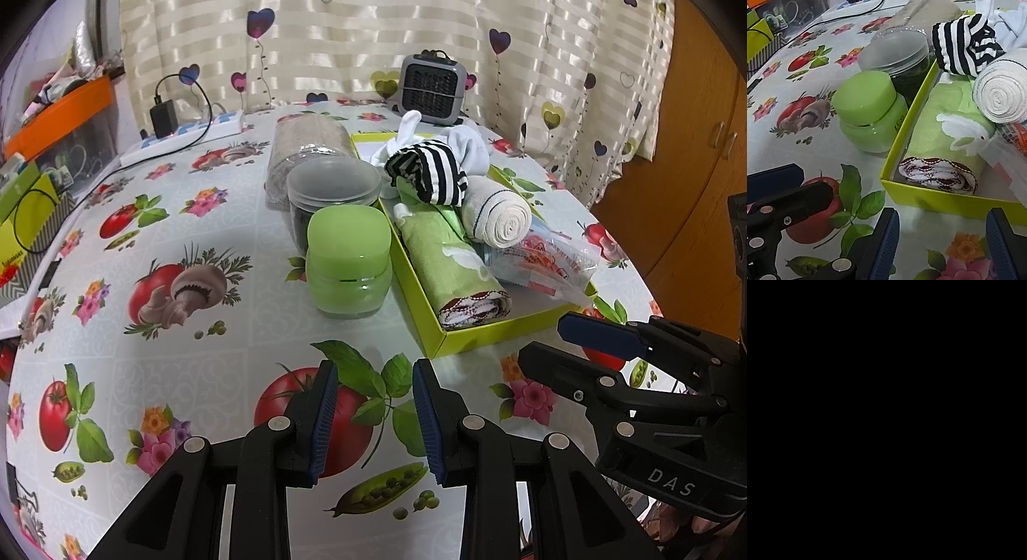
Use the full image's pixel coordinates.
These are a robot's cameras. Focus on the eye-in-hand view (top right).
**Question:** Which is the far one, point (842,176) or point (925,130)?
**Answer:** point (842,176)

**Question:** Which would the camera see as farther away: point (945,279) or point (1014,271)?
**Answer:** point (945,279)

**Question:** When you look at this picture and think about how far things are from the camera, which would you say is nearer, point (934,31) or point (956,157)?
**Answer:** point (956,157)

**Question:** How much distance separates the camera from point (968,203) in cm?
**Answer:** ~14.6 cm

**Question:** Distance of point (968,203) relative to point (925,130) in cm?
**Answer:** ~6.1 cm

